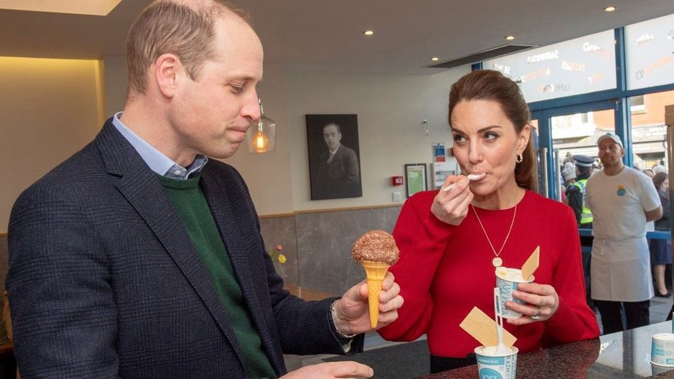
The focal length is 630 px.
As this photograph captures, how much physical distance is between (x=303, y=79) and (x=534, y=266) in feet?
22.1

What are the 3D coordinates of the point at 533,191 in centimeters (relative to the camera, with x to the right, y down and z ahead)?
(70, 1, 222)

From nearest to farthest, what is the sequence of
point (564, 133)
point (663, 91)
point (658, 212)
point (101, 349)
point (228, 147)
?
point (101, 349)
point (228, 147)
point (658, 212)
point (663, 91)
point (564, 133)

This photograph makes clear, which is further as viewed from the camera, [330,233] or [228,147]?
[330,233]

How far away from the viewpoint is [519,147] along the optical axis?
6.89 feet

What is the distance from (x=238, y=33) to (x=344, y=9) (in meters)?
3.94

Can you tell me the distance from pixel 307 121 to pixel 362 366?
22.7 ft

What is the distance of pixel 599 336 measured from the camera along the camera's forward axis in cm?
203

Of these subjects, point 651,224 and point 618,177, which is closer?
point 618,177

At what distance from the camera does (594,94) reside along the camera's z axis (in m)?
7.41

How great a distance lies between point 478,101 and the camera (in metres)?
2.01

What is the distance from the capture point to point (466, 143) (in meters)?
2.02

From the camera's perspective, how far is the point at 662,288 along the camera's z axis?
23.0 feet

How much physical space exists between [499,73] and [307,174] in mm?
6040

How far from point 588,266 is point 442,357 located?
20.2 ft

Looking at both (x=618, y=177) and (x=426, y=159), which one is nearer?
(x=618, y=177)

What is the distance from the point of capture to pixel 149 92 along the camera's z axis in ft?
4.42

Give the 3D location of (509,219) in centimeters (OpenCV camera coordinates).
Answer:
(57, 10, 207)

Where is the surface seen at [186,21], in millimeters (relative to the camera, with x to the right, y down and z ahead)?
(-322, -358, 1338)

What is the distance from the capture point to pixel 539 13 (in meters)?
5.73

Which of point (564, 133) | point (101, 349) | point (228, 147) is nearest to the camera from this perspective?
point (101, 349)

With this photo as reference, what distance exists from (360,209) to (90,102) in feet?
11.7

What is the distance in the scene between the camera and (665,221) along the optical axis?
6.79 metres
